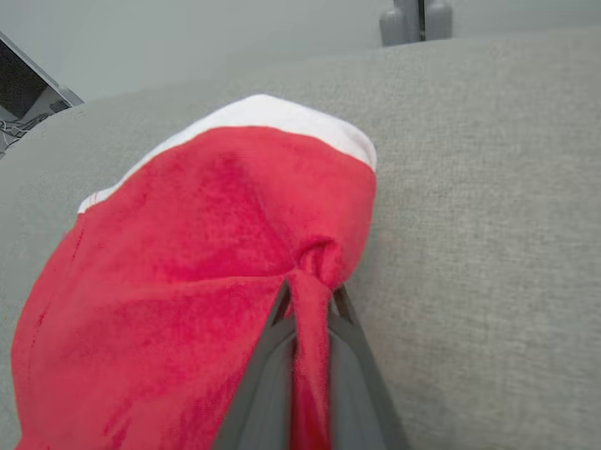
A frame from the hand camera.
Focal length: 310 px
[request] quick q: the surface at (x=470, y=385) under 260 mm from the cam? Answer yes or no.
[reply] Yes
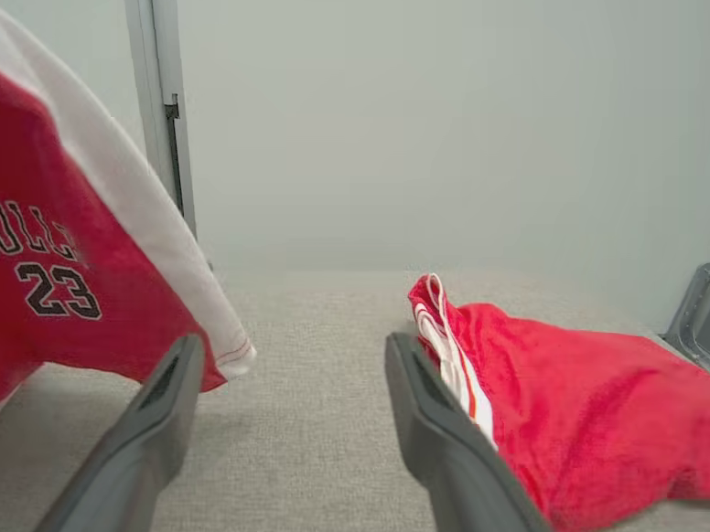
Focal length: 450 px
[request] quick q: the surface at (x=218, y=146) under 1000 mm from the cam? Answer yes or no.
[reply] Yes
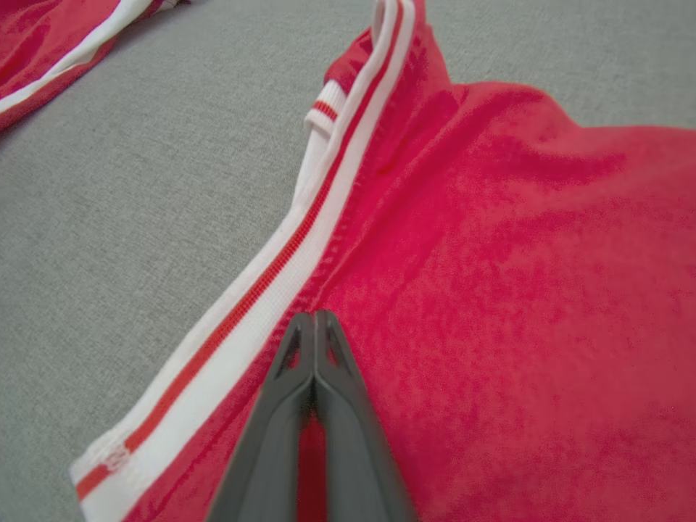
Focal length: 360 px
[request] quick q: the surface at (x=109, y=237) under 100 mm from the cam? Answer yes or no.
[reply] No
